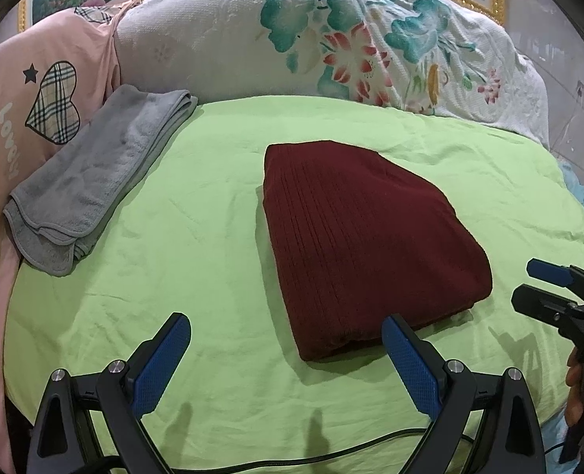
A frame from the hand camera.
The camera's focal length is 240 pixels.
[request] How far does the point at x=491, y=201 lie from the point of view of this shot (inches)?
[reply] 13.3 inches from the camera.
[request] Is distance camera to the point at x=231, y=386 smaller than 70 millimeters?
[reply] No.
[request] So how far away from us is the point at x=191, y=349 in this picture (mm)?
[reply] The depth is 197 millimeters.
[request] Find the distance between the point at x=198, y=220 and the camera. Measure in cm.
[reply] Maybe 31.0 centimeters.
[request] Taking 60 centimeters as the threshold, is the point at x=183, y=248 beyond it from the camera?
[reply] No.
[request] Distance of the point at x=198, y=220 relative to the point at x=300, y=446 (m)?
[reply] I get 0.286 meters.
